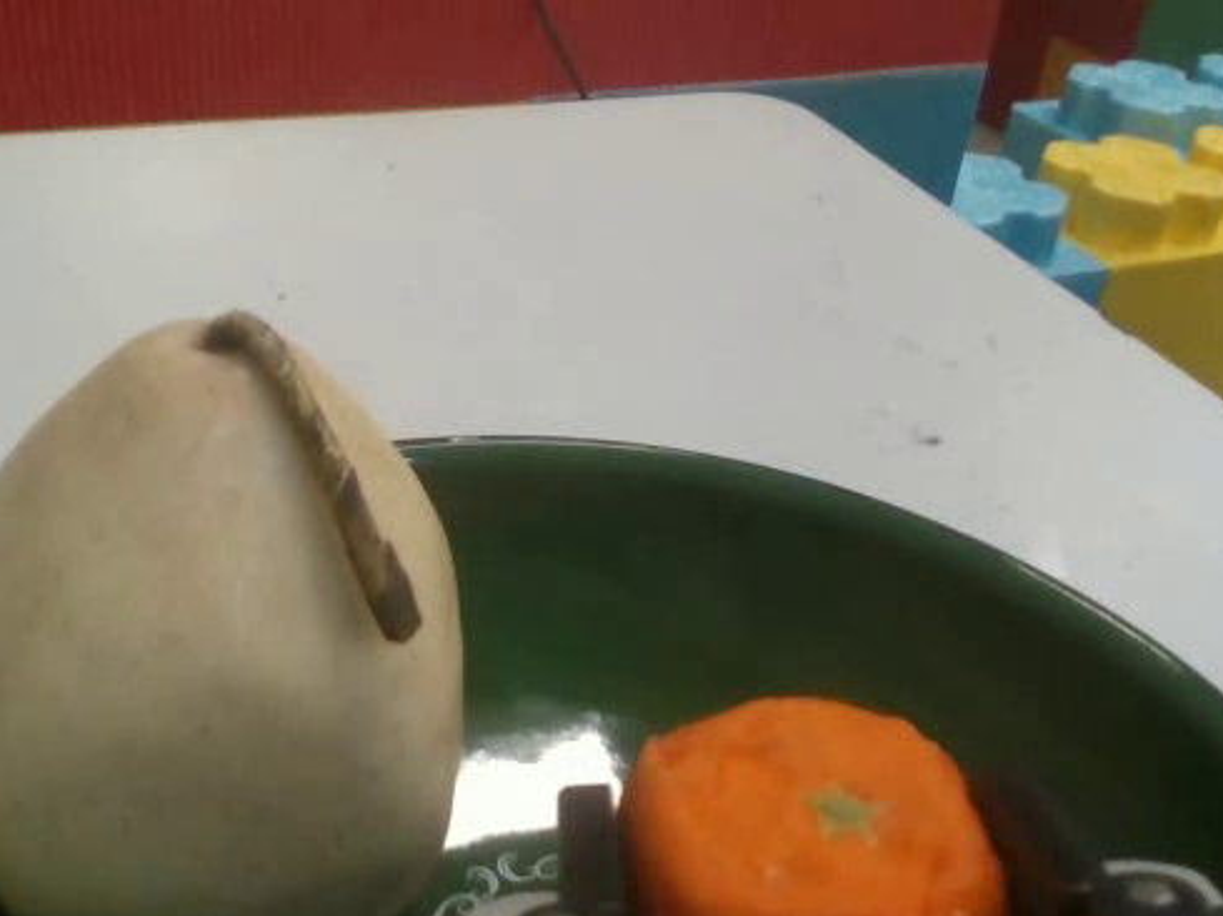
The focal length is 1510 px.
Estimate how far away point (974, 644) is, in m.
0.26
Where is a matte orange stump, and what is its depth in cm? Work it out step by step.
Location: (821, 877)
Opposite edges: (640, 907), (1005, 883)
Span in pixels = √((1005 − 640)² + (907 − 883)²) = 366 px
True span ≈ 4.1 cm
Depth = focal length × true span / span in pixels = 1510 × 4.1 / 366 = 16.9 cm
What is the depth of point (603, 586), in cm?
27.8
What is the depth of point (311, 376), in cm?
18.2
